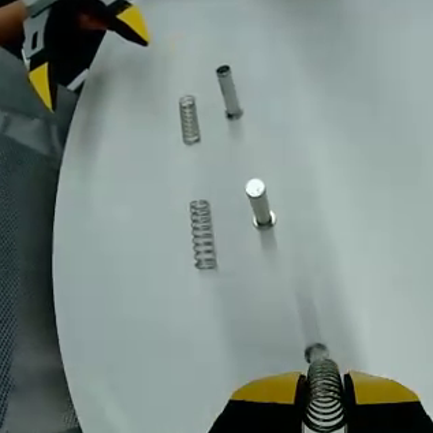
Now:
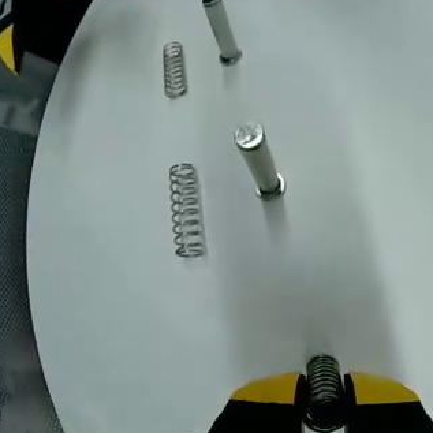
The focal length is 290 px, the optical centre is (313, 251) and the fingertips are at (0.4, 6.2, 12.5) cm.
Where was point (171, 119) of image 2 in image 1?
[186, 162]
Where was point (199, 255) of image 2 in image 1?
[212, 268]
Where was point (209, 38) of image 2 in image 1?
[217, 96]
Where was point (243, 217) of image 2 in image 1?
[244, 243]
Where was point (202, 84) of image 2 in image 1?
[211, 133]
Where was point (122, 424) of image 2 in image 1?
[136, 408]
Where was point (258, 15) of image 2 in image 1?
[257, 74]
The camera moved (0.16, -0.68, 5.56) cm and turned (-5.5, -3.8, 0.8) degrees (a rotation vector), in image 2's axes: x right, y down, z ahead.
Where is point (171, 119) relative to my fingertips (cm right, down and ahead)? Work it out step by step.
Same point in image 1: (186, 162)
Lens distortion: too large to triangulate
Depth by eye ≈ 16.2 cm
Right of the camera ≈ -9.4 cm
Down from the camera ≈ -8.8 cm
From the fingertips = (right, down, depth) - fingertips = (-9.4, -8.8, 16.2) - (0.4, 6.2, 12.5) = (-9.8, -15.0, 3.7) cm
Between the fingers? no
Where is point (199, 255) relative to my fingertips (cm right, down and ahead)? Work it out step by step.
Same point in image 1: (212, 268)
Lens distortion: small
Without the rotation = (212, 268) rotated by (5.5, 3.8, -0.8) degrees = (233, 241)
Parallax in x = 233 - 199 = 34 px
Pixels from centre = 233 - 313 = -80 px
Depth = (focal length * move right - pixels from centre * move ahead) / parallax = (290 * 0.16 - (-80) * 5.56) / 34 = (46.4 - (-444.8)) / 34 = 491.2 / 34 = 14.4 cm
Right of the camera ≈ -6.0 cm
Down from the camera ≈ 0.2 cm
From the fingertips = (right, down, depth) - fingertips = (-6.0, 0.2, 14.4) - (0.4, 6.2, 12.5) = (-6.4, -6.0, 1.9) cm
Between the fingers? no
